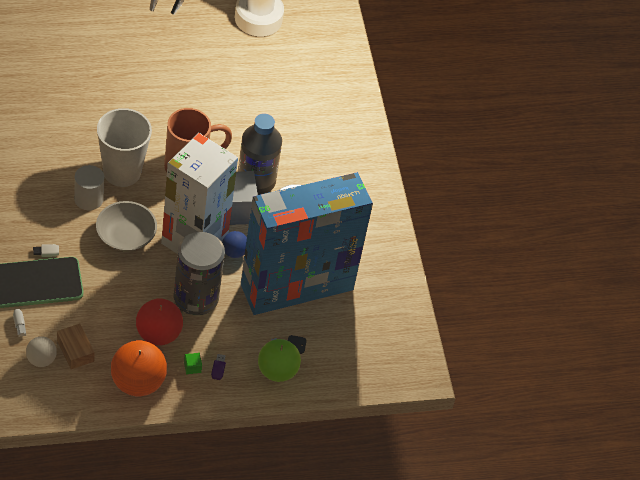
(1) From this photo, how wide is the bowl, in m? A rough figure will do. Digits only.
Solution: 0.1
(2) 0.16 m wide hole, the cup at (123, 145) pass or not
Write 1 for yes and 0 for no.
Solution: 1
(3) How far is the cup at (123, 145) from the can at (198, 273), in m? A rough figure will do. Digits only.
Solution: 0.3
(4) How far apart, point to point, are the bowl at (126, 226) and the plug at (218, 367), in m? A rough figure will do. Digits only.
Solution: 0.3
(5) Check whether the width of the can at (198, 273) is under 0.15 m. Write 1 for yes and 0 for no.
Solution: 1
